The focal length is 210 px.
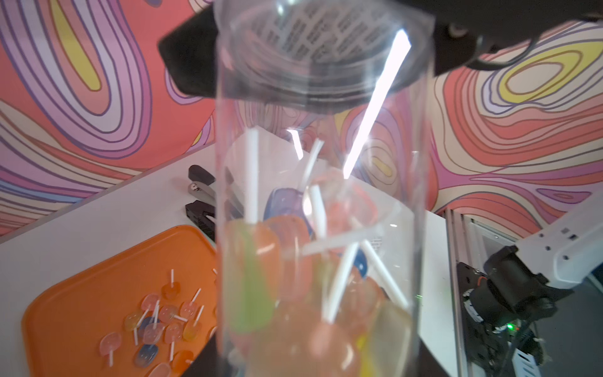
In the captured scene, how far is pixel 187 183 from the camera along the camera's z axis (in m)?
0.509

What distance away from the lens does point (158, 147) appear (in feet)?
1.789

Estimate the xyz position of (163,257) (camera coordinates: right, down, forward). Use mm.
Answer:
(-240, 117, 363)

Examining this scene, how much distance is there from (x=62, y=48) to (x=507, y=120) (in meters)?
0.899

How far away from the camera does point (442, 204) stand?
2.166 ft

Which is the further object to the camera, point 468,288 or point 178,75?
point 468,288

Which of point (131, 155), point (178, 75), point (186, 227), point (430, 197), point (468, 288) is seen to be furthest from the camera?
point (430, 197)

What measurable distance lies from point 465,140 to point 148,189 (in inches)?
31.19

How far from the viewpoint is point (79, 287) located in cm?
30.6

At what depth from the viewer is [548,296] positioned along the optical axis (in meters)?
0.297

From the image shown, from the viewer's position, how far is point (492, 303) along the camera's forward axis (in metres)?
0.356

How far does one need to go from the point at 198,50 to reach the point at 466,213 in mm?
790

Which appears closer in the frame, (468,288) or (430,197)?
(468,288)

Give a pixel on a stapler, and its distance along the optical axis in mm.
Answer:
(200, 182), 455 mm

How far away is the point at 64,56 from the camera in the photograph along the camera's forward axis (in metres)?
0.349

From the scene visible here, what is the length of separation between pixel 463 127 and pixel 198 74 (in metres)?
0.669

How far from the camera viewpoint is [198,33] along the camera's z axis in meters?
0.067

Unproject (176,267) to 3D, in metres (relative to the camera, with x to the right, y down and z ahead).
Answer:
(-0.213, 0.130, 0.356)
